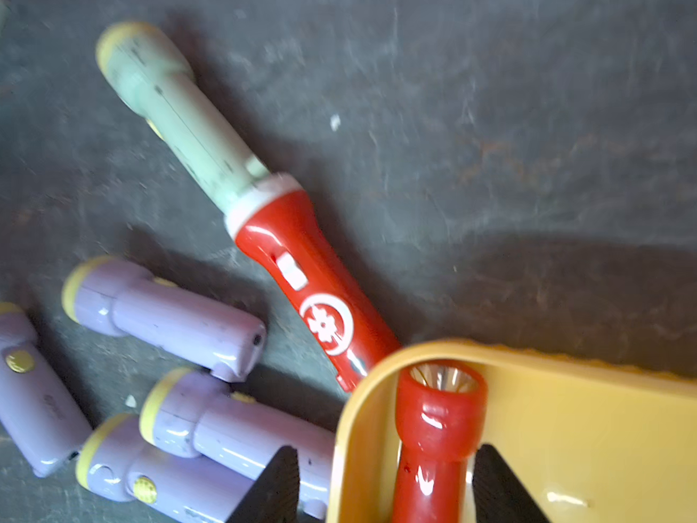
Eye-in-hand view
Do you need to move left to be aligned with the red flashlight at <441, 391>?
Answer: no
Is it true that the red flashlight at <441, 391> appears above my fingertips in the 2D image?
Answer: yes
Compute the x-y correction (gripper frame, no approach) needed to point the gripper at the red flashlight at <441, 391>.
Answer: 2.7 cm right; 3.4 cm down
